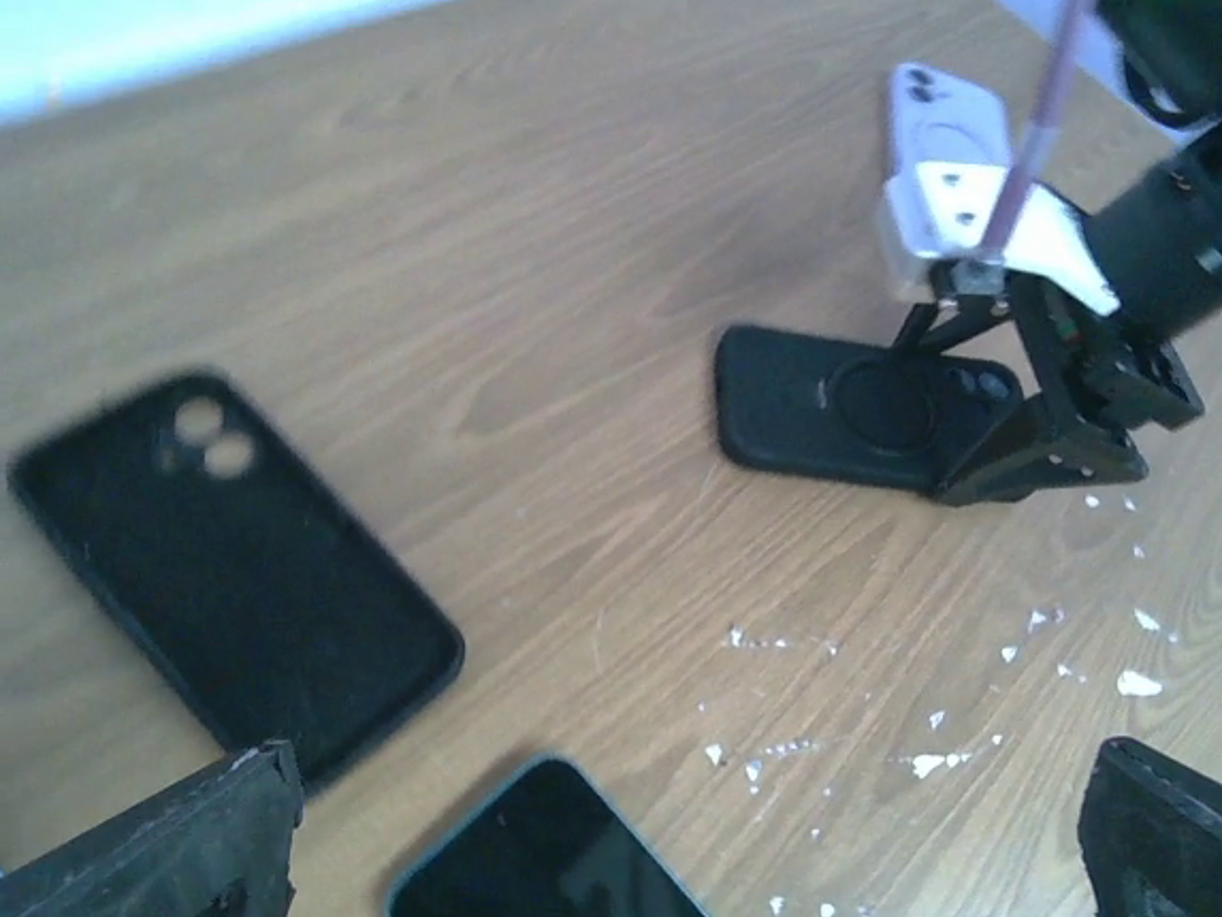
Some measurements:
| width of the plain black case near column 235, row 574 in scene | 8 centimeters |
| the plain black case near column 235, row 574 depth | 28 centimeters |
